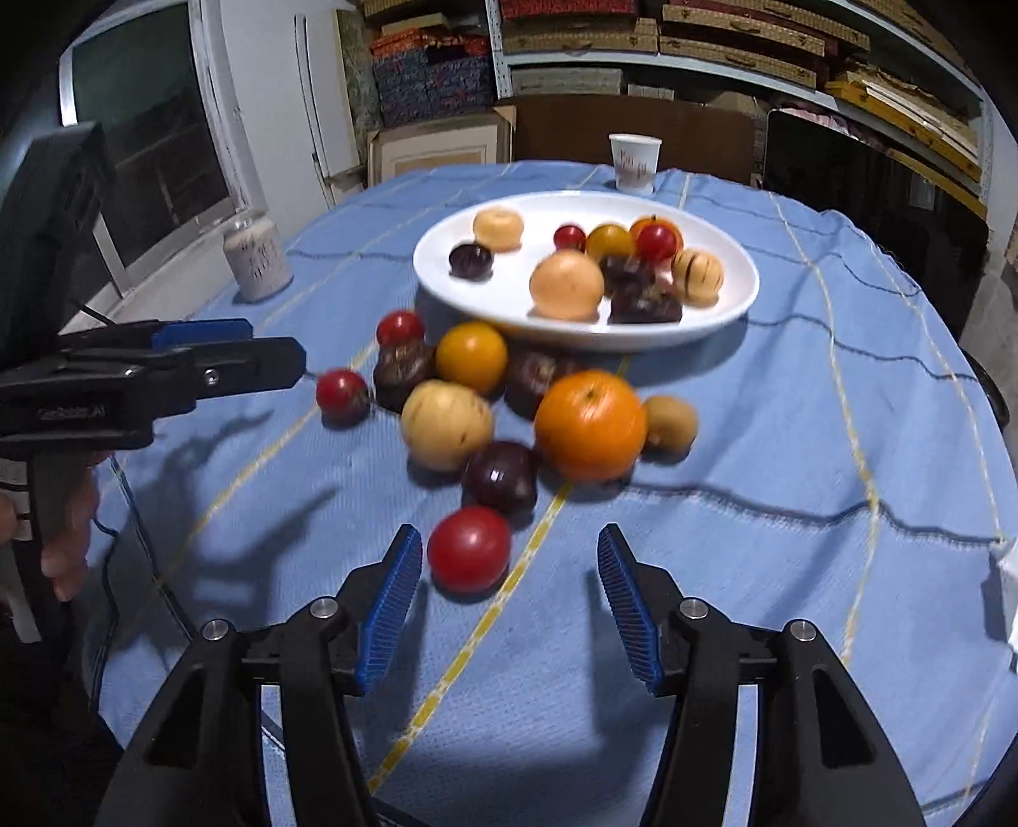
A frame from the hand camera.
- If this photo were converted to a disparity image with closer points shown lighter, which would be lighter, the round orange-yellow fruit seen at (592, 420) or the paper cup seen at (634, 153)?
- The round orange-yellow fruit.
- If you set aside whichever of the paper cup and the round orange-yellow fruit seen at (592, 420) is farther from the camera, is the round orange-yellow fruit seen at (592, 420) what remains?
- Yes.
- If the items were listed from top to bottom as they appear in the image, would the paper cup come before the round orange-yellow fruit seen at (592, 420)?
- Yes.
- If this photo were flipped upside down, would the round orange-yellow fruit seen at (592, 420) appear above the paper cup?
- Yes.
